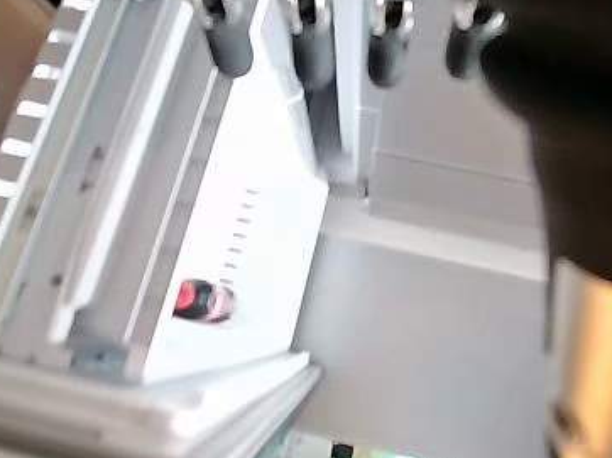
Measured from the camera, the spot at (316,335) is 101.2 cm away.
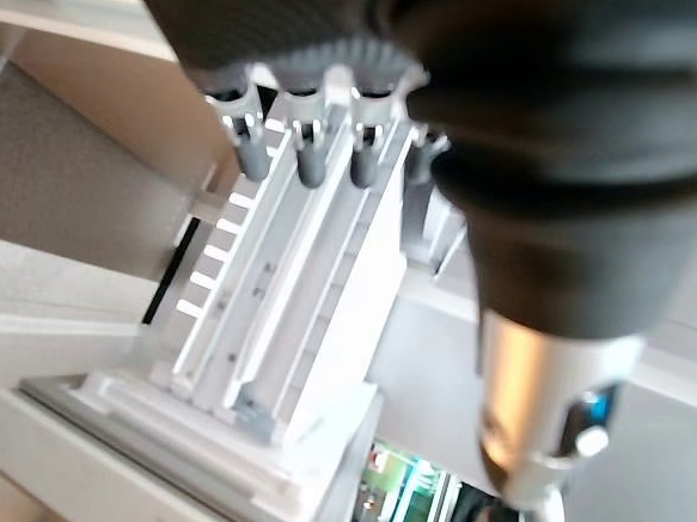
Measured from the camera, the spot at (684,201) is 5.1 cm away.
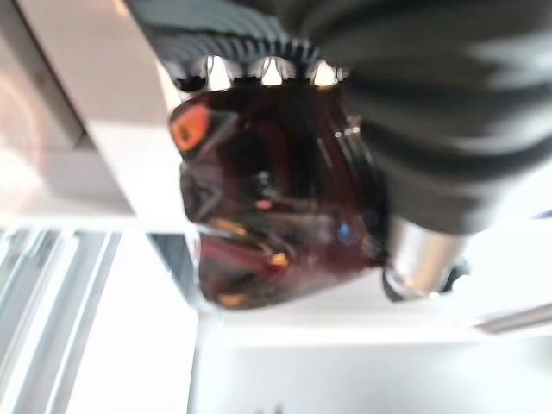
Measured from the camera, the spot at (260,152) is 9.2 cm away.
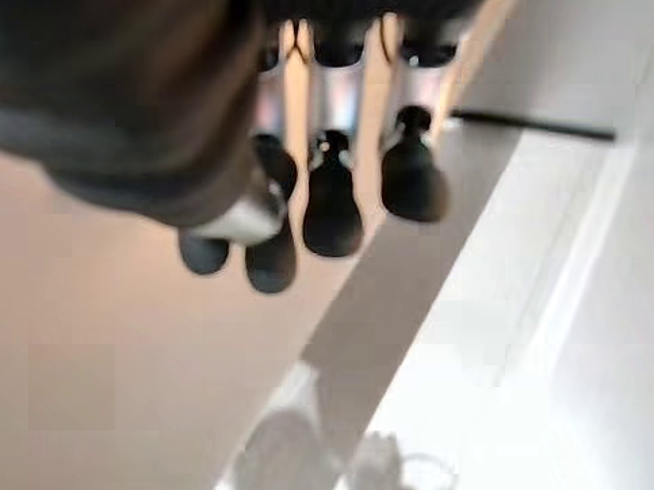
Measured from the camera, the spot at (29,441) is 15.8 cm away.
